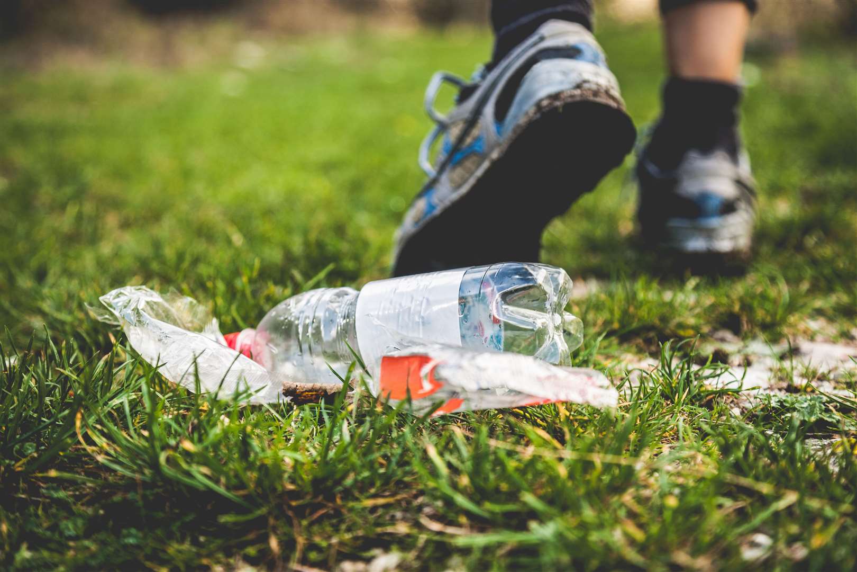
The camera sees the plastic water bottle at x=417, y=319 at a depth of 47.8 cm.
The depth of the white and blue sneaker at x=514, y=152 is 51.0 cm.
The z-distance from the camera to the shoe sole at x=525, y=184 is 52.9 cm.
